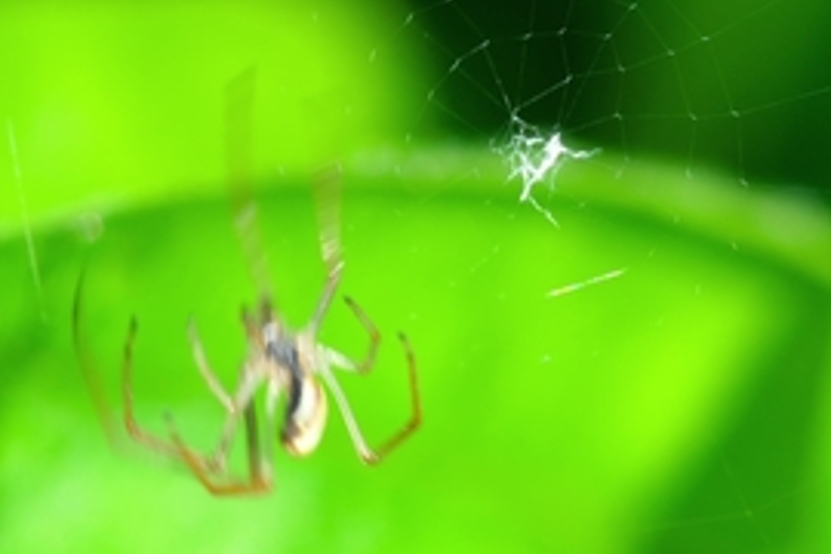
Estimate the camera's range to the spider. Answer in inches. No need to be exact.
4 in
